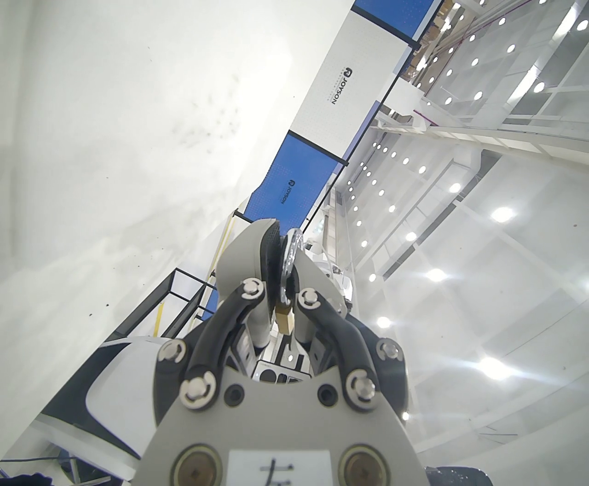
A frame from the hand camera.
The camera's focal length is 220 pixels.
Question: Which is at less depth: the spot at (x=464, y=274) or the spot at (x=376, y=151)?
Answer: the spot at (x=464, y=274)

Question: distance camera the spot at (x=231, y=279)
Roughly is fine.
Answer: roughly 0.1 metres

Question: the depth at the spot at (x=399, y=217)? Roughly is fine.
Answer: roughly 6.9 metres

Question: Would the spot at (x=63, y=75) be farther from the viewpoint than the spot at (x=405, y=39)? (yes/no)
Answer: no

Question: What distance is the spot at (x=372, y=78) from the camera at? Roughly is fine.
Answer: roughly 2.3 metres

